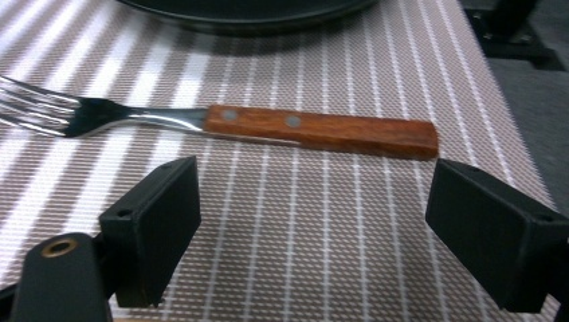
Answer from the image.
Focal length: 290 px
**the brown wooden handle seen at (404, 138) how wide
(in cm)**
1.5 cm.

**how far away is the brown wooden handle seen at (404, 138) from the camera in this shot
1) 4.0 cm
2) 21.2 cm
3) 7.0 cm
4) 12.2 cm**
4

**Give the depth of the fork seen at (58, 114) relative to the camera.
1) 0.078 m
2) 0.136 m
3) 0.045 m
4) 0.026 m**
2

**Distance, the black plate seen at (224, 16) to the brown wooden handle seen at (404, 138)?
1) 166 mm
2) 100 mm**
2

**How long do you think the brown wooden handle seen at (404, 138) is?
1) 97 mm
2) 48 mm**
1

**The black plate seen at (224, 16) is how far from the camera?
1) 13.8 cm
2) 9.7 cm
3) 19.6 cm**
1

